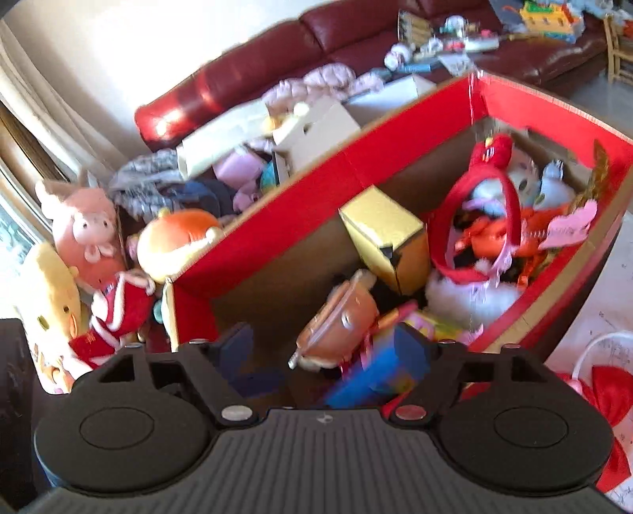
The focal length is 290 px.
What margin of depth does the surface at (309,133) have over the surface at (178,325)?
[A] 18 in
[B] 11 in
[A]
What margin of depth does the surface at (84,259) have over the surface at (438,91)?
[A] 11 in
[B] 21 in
[A]
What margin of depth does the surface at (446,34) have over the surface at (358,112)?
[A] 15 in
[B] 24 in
[A]
